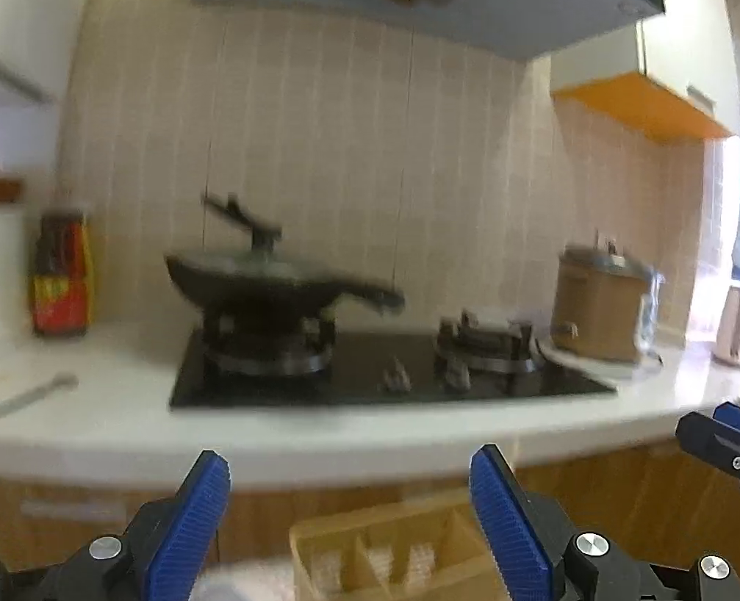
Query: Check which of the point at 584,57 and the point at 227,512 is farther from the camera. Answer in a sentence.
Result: The point at 584,57 is the more distant one.
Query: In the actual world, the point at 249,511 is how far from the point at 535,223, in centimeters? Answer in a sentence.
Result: I get 103.8 centimeters.
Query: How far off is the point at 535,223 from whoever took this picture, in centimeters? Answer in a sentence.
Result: The depth is 118.3 centimeters.
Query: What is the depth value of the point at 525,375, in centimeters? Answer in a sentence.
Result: I'd estimate 76.7 centimeters.
